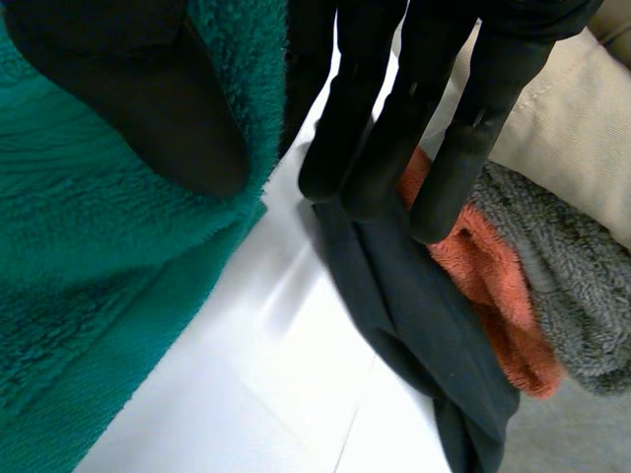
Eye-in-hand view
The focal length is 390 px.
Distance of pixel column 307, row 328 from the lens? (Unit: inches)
Maybe 8.0 in.

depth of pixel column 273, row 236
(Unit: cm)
Maybe 21.3 cm.

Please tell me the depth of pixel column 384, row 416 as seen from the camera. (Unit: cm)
21.6 cm or so.

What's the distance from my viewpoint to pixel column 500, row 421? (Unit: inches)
It's about 8.9 in away.

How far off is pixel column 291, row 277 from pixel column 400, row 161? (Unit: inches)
~4.0 in

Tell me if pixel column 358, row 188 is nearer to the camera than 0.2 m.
Yes

